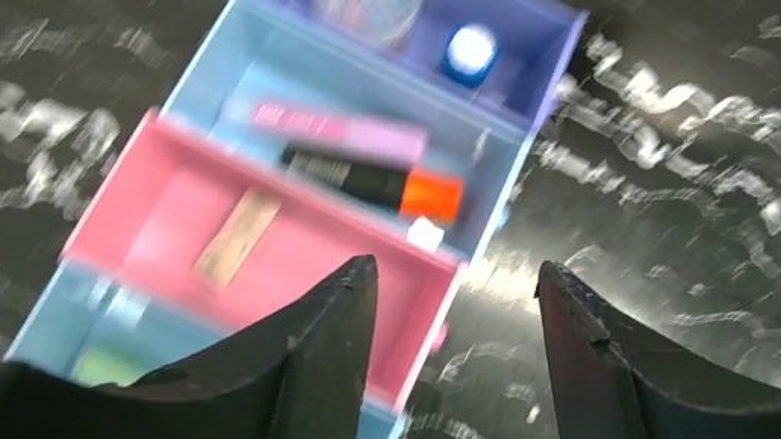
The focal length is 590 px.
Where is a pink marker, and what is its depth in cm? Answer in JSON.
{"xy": [364, 140], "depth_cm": 34.4}
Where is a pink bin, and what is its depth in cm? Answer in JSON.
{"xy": [171, 189], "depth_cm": 33.3}
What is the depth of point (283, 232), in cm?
34.2
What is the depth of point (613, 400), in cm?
8.5
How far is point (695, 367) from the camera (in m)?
0.08
